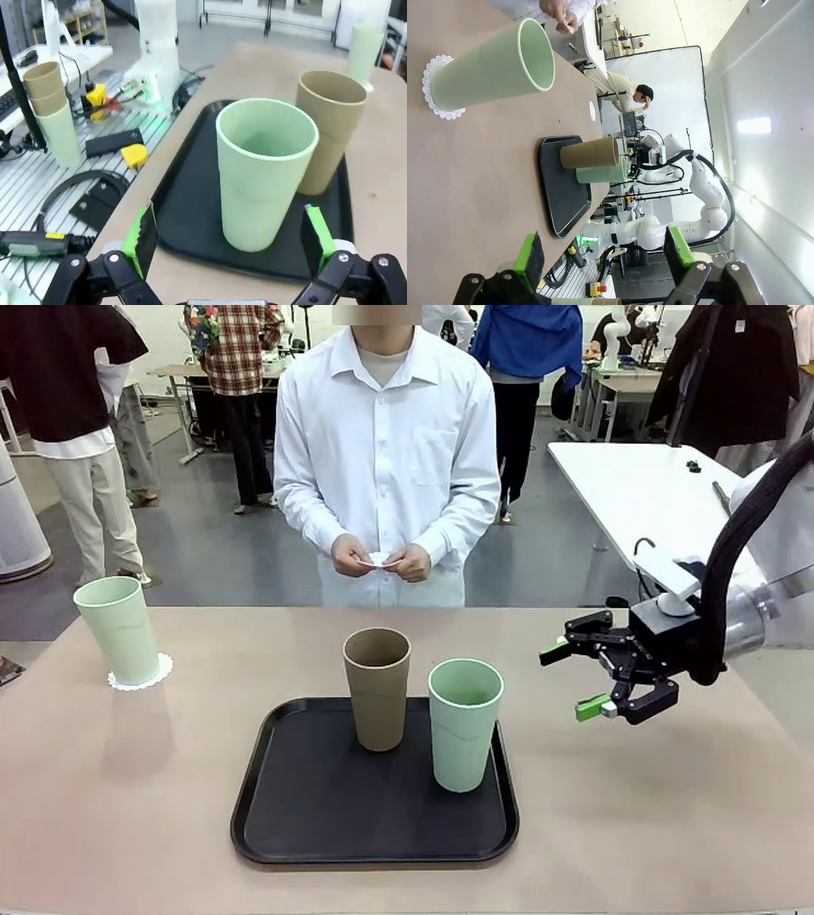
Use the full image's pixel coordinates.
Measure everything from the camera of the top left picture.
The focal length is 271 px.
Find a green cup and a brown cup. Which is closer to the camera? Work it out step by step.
Green cup: at (264, 168), depth ≈ 19.9 cm
Brown cup: at (329, 127), depth ≈ 28.7 cm
Depths: 19.9 < 28.7
Closer to the camera: green cup
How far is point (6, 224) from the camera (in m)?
0.415
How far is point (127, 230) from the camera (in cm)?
31.2
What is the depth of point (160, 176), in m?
0.385
